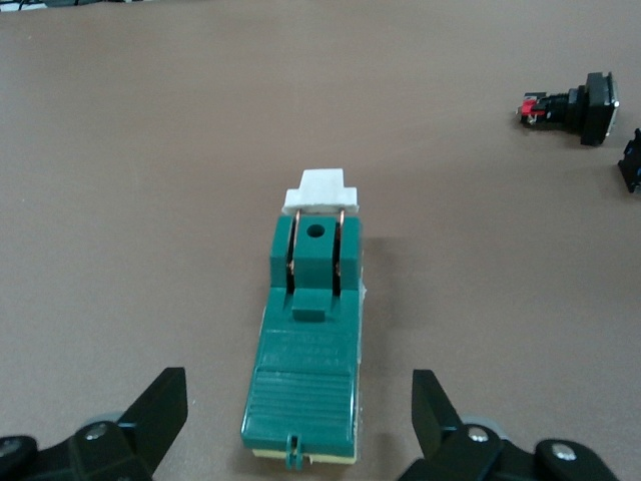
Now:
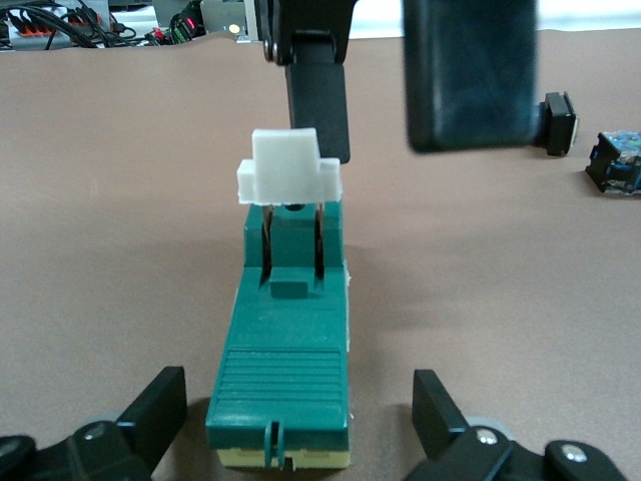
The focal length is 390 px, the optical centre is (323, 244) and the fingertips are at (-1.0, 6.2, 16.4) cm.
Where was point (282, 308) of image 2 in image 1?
[303, 330]
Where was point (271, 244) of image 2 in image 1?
[294, 269]
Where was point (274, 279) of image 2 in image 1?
[296, 305]
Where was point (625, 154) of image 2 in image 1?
out of view
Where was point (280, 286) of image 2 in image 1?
[301, 312]
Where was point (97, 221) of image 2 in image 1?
[140, 217]
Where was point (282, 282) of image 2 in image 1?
[303, 309]
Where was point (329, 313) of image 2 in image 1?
[342, 337]
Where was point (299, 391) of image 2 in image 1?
[314, 409]
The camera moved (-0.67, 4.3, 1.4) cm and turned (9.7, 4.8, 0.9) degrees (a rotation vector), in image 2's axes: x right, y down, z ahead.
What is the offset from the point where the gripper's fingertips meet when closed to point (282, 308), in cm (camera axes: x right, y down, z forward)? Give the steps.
Match in image 1: (303, 330)
Lens distortion: small
With the camera's turn undone = (303, 330) rotated by (-9.7, -4.8, -0.9) degrees = (270, 404)
Parallax in y = 404 - 308 = 96 px
Pixels from centre = 404 - 244 = 160 px
Depth = (focal length * move down - pixels from centre * move ahead) / parallax = (390 * 4.3 - 160 * 1.4) / 96 = (1677 - 224) / 96 = 1453 / 96 = 15.1 cm
Right of the camera = (x - centre x) * depth / focal length = (282 - 323) * 15.1 / 390 = -1.6 cm
Down from the camera = (y - centre y) * depth / focal length = (308 - 244) * 15.1 / 390 = 2.5 cm
Offset = (right, down, depth) - fingertips = (-1.6, 2.5, 15.1) - (-1.0, 6.2, 16.4) = (-0.6, -3.7, -1.3) cm
Would closing now pinch that exact spot? no
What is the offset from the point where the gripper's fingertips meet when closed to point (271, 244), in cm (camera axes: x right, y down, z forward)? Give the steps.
Match in image 1: (294, 269)
Lens distortion: small
With the camera's turn undone = (294, 269) rotated by (-9.7, -4.8, -0.9) degrees = (261, 338)
Parallax in y = 338 - 244 = 94 px
Pixels from centre = 338 - 244 = 94 px
Depth = (focal length * move down - pixels from centre * move ahead) / parallax = (390 * 4.3 - 94 * 1.4) / 94 = (1677 - 131.6) / 94 = 1545.4 / 94 = 16.4 cm
Right of the camera = (x - centre x) * depth / focal length = (271 - 323) * 16.4 / 390 = -2.2 cm
Down from the camera = (y - centre y) * depth / focal length = (244 - 244) * 16.4 / 390 = 0.0 cm
Offset = (right, down, depth) - fingertips = (-2.2, 0.0, 16.4) - (-1.0, 6.2, 16.4) = (-1.2, -6.2, 0.0) cm
Would closing now pinch that exact spot? no
